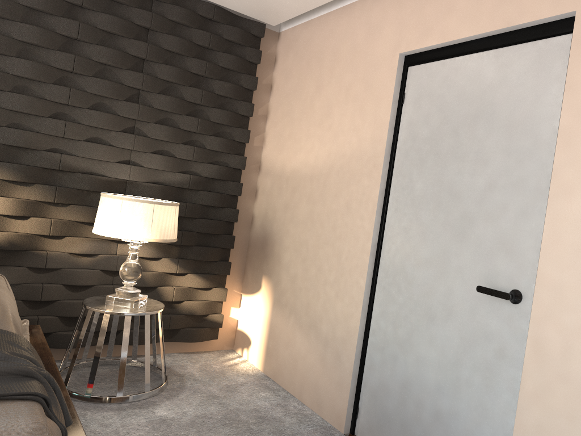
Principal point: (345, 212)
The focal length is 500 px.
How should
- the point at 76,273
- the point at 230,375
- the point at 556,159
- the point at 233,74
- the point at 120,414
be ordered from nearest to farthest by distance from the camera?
the point at 556,159, the point at 120,414, the point at 76,273, the point at 230,375, the point at 233,74

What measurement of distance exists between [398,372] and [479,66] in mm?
1541

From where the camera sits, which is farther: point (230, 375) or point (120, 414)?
point (230, 375)

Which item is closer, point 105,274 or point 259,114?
point 105,274

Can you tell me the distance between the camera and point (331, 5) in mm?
3321

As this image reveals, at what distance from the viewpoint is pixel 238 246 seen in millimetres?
3853

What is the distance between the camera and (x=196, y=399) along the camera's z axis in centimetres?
288

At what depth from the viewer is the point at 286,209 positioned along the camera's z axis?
11.4 ft

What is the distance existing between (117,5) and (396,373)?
2.78 meters

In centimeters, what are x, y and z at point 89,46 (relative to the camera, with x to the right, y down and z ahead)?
(-157, -102, 306)

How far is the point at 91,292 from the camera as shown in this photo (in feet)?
10.5

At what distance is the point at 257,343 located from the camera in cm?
361

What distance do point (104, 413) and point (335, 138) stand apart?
1976 millimetres

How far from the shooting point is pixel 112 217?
2.73 metres

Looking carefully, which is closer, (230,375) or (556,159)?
(556,159)

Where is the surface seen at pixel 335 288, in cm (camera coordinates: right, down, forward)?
(-6, 44, 293)

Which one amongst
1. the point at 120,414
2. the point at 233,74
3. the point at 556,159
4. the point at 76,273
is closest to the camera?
the point at 556,159

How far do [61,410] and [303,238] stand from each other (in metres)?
1.90

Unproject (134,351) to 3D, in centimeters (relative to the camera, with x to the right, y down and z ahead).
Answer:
(-137, 90, 324)

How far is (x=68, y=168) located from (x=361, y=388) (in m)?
2.18

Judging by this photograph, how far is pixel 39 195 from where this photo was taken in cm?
296

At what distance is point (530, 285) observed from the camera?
198 cm

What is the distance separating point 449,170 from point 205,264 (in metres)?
2.05
